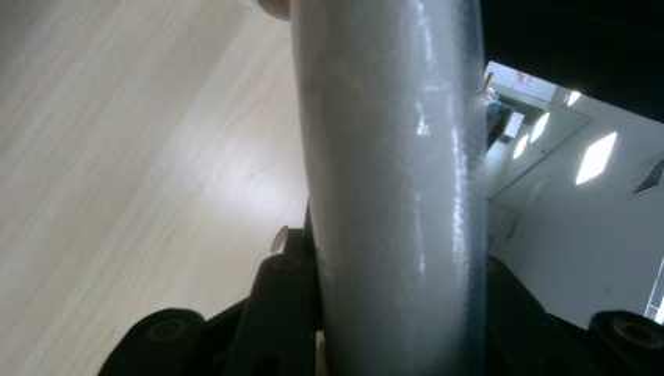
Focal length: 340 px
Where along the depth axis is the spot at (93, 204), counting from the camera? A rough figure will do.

0.21 m

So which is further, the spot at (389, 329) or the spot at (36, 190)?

the spot at (36, 190)

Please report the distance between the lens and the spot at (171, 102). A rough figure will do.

0.24 m

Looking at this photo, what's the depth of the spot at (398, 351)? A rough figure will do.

0.06 m

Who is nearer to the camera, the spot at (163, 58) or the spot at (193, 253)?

the spot at (163, 58)

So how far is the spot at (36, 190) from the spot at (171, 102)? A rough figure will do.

0.09 m

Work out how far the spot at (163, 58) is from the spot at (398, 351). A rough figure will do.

0.22 m

